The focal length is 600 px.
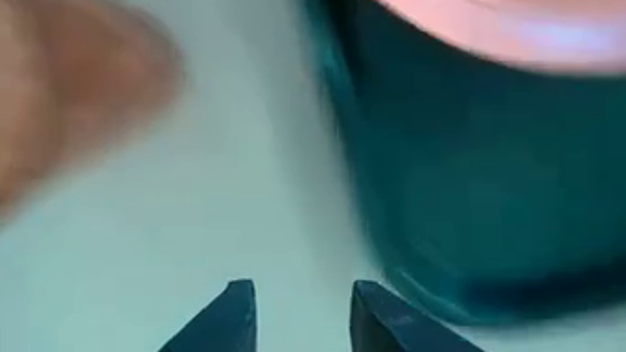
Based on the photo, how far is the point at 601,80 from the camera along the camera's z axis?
0.949 feet

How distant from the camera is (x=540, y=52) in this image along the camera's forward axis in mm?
268

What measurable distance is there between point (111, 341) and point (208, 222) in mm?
95

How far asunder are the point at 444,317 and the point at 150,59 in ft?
0.643

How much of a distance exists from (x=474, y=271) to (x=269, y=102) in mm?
134

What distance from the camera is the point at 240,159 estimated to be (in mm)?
311

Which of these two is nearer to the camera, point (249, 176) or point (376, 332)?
point (376, 332)

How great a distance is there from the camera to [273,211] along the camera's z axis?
0.314 metres

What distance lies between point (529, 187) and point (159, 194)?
7.40 inches

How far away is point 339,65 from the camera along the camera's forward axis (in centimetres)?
29.5

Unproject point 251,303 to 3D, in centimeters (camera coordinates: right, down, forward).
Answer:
(-1.0, 2.0, 9.4)

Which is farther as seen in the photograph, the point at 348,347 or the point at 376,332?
the point at 348,347

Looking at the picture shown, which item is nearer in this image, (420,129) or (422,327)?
(422,327)

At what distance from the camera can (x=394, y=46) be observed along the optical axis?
0.295 meters

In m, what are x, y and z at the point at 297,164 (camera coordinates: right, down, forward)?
(-0.009, -0.005, 0.309)

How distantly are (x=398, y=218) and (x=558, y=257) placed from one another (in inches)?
3.14

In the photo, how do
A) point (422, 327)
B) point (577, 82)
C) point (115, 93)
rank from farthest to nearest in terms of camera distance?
point (577, 82) → point (115, 93) → point (422, 327)

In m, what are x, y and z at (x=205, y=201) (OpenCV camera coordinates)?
(-0.058, 0.014, 0.316)

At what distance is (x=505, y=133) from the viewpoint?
296 mm

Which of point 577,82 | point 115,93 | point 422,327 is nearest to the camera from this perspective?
point 422,327

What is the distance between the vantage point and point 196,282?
323 mm

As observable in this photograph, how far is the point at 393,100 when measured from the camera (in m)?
0.298

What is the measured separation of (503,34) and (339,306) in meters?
0.155
